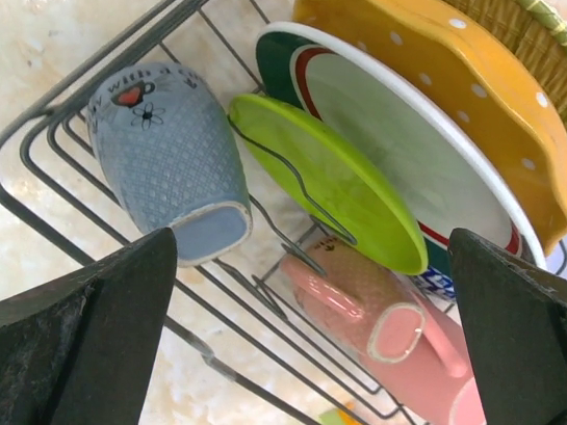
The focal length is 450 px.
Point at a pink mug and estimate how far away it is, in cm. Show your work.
Pixel: (359, 304)
Endpoints: (284, 257), (419, 339)
Apparent size = sqrt((419 - 284)^2 + (339 - 257)^2) = 158 px
True size: about 10.4 cm
Depth = focal length * true size / apparent size = 450 * 10.4 / 158 = 29.6 cm
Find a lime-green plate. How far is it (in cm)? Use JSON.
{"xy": [351, 190], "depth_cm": 24.4}
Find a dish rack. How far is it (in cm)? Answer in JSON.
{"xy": [66, 175], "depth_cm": 27.4}
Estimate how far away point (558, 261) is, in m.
0.56
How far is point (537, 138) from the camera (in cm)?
17.0
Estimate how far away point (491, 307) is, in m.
0.11
